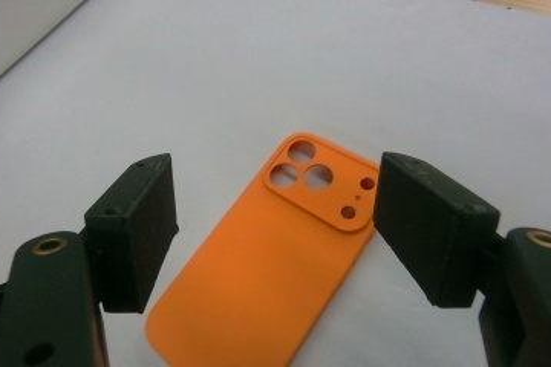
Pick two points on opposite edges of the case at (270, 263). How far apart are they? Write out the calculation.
True size ~ 7.4 cm
Opposite edges: (216, 227), (328, 302)
Size in pixels = sqrt((328 - 216)**2 + (302 - 227)**2) = 135 px
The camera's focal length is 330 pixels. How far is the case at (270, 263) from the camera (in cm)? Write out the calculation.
Depth = focal length * true size / size in pixels = 330 * 7.4 / 135 = 18.1 cm
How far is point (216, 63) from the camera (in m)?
0.277
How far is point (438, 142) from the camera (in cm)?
20.0
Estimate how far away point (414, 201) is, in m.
0.086
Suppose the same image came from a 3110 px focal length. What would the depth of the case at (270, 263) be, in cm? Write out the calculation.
Depth = focal length * true size / size in pixels = 3110 * 7.4 / 135 = 170.5 cm
